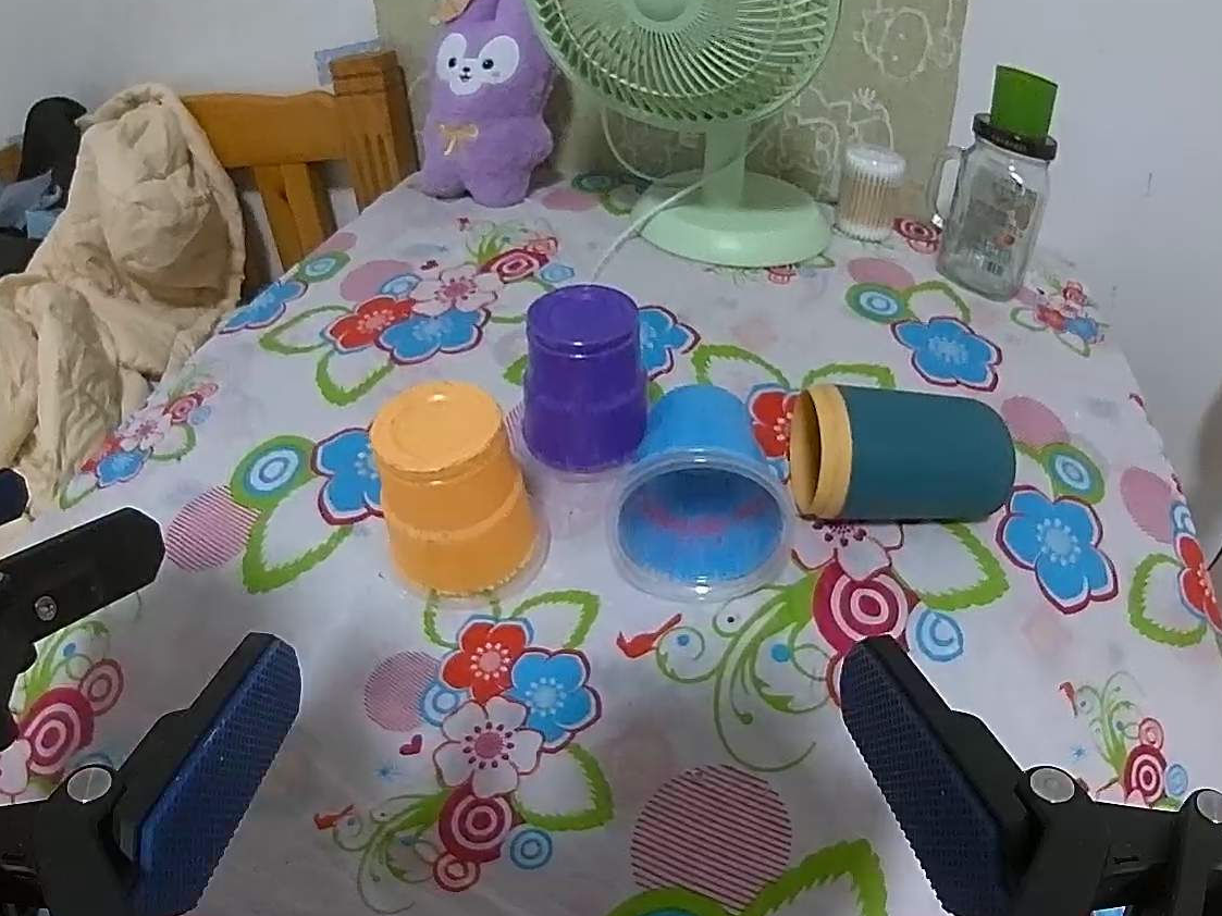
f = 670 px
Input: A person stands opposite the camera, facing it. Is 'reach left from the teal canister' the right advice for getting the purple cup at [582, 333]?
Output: no
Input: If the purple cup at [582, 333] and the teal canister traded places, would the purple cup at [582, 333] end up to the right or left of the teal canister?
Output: right
